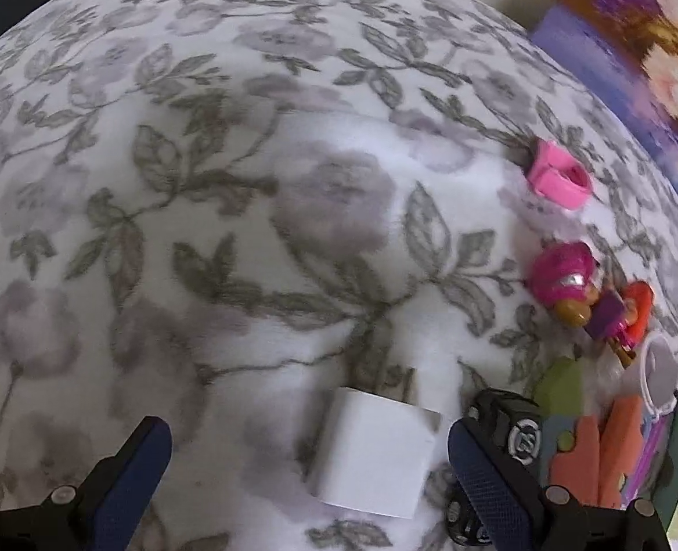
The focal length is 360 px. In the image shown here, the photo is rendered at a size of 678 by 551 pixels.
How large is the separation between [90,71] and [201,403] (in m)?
0.25

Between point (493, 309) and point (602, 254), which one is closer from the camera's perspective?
point (493, 309)

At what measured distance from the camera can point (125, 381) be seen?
0.409 feet

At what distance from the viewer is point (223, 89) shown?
0.19 m

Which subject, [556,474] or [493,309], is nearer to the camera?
[556,474]

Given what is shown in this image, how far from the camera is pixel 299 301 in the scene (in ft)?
0.49

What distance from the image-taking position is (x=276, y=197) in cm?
16.5

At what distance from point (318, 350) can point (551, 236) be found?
0.16 metres

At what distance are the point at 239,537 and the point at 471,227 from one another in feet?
0.60

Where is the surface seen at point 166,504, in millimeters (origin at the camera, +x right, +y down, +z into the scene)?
(-69, 92, 110)

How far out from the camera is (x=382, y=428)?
0.374ft

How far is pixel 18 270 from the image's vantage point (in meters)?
0.13

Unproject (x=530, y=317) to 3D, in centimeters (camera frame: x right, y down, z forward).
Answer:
(10.2, 1.9, 16.9)

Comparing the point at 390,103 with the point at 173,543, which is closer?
the point at 173,543

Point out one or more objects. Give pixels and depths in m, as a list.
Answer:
- white charger block (376, 454): 0.110 m
- black toy car (512, 428): 0.121 m

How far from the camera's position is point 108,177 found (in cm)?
15.5

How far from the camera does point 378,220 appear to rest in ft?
0.56

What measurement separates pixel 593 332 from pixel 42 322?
28.1 centimetres
